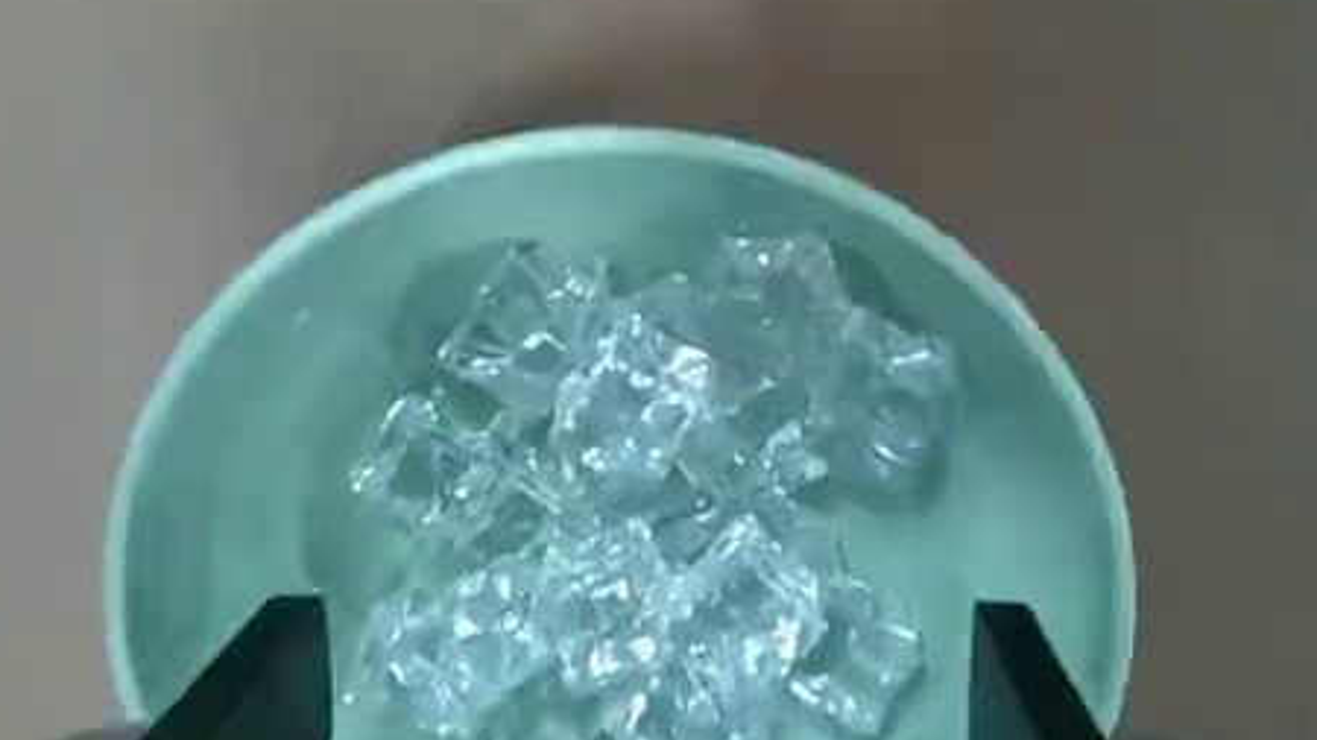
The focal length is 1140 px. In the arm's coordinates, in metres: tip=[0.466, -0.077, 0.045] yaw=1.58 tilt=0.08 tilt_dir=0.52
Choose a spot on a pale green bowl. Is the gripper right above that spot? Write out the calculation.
Pale green bowl: pixel (215, 416)
Where the gripper would land: (660, 542)
Gap right in the image ≈ -0.058 m
Gap up in the image ≈ 0.030 m
Image right, in the arm's axes = (cos(yaw), sin(yaw)) = (cos(1.58), sin(1.58)) = (-0.009, 1.000)
Image up, in the arm's axes = (-sin(yaw), cos(yaw)) = (-1.000, -0.009)
Move = gap right * image right + gap up * image up = -0.058 * (-0.009, 1.000) + 0.030 * (-1.000, -0.009) = (-0.029, -0.058) m
Goal = tip + move = (0.466, -0.077) + (-0.029, -0.058) = (0.437, -0.135) m
Length of the move = sqrt((-0.029)^2 + (-0.058)^2) = 0.065 m
Lined up (within 0.02 m)? 0.065 >= 0.02, so no
